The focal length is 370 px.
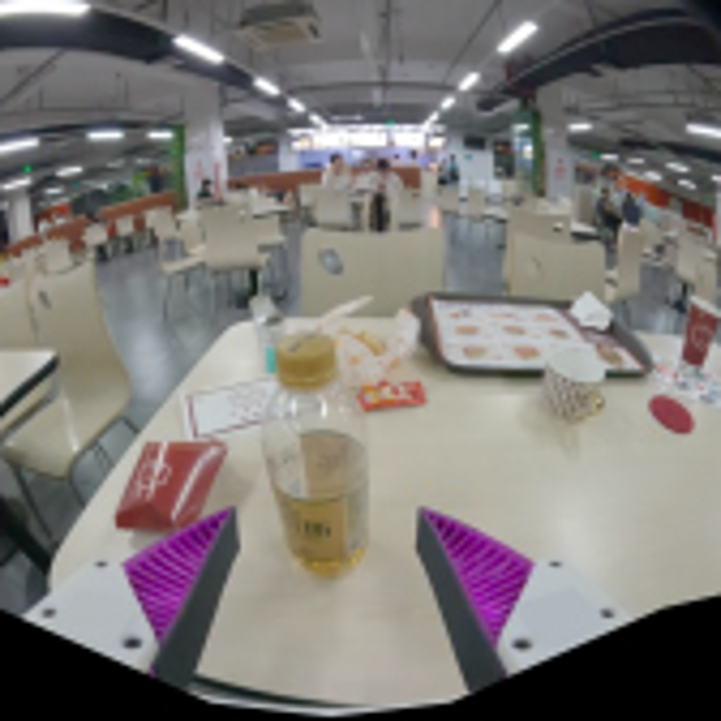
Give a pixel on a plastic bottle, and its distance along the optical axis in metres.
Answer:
(319, 491), 0.197 metres

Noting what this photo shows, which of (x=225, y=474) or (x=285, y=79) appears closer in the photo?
(x=225, y=474)

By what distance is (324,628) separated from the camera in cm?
20.7

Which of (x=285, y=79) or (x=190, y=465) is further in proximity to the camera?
(x=285, y=79)

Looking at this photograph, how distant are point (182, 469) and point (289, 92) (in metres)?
7.889

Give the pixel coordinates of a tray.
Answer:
[504, 332]

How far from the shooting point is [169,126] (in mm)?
5632

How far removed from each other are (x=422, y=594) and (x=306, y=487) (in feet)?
0.430

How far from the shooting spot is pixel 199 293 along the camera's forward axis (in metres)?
3.504

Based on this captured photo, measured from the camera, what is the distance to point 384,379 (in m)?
0.493

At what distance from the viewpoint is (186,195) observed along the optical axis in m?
6.286

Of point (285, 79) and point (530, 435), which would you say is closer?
point (530, 435)

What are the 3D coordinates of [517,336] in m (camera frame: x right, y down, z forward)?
(0.266, -0.042, 0.596)

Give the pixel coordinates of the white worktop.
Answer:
[581, 499]

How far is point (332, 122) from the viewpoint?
6568 mm

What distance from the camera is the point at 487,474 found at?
0.339 m

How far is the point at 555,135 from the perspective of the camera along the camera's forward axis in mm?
5252

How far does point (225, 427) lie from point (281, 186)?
22.926 ft

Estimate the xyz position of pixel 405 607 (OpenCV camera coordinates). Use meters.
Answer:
(0.035, 0.174, 0.223)

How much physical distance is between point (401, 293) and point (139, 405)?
1.663 m
